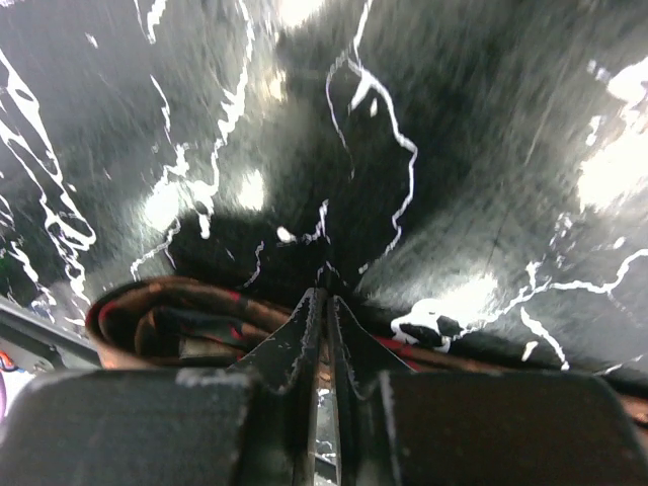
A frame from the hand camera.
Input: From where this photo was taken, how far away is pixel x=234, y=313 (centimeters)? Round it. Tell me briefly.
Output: In camera coordinates, pixel x=234, y=313 has a depth of 16 centimeters.
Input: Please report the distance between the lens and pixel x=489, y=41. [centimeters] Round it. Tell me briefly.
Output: The depth of pixel x=489, y=41 is 8 centimeters.
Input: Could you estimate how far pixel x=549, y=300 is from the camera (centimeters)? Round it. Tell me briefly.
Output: Along the camera's viewing axis, pixel x=549, y=300 is 12 centimeters out.
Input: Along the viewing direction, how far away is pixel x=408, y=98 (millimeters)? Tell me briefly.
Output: In camera coordinates, pixel x=408, y=98 has a depth of 89 millimeters.
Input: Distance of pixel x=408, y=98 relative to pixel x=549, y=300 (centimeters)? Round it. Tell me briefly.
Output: Going straight from pixel x=549, y=300 to pixel x=408, y=98 covers 7 centimeters.
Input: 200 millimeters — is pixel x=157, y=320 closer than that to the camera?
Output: yep
